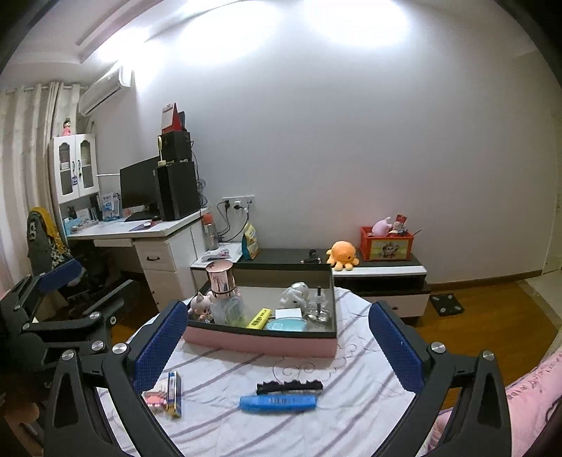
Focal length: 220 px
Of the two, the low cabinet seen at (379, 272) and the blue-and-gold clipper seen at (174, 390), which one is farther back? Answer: The low cabinet is deeper.
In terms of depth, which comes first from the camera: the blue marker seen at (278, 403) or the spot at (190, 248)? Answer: the blue marker seen at (278, 403)
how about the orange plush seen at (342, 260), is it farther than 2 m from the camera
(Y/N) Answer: N
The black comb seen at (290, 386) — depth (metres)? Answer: About 0.25 m.
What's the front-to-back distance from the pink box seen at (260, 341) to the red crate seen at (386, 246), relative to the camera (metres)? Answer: I'd say 0.88 m.
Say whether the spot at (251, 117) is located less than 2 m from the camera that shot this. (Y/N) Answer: Y
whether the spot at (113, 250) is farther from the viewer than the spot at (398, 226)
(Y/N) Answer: Y
